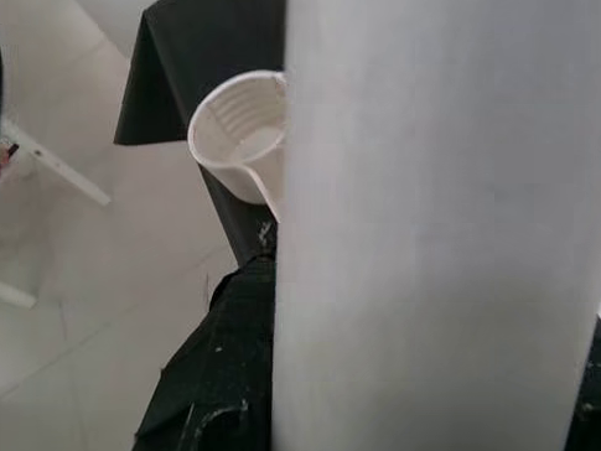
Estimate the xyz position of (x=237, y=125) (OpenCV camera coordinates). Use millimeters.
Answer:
(-42, -66, 333)

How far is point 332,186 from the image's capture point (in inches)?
2.07

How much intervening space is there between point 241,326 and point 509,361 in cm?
3.4

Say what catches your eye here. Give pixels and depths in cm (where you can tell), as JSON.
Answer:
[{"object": "leg", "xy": [459, 217]}, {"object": "corner socket", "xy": [243, 135], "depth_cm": 33.7}]

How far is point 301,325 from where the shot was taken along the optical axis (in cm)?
5.6

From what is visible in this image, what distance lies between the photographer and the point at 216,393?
2.40 inches

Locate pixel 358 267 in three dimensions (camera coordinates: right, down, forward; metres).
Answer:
(0.006, 0.004, 0.052)

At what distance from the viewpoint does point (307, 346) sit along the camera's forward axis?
55 millimetres

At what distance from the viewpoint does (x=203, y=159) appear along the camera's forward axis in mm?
313

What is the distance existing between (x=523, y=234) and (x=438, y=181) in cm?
1.1

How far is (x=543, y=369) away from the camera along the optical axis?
0.175 ft

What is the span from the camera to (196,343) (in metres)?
0.069

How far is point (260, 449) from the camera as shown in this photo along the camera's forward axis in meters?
0.062

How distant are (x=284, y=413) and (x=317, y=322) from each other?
13mm
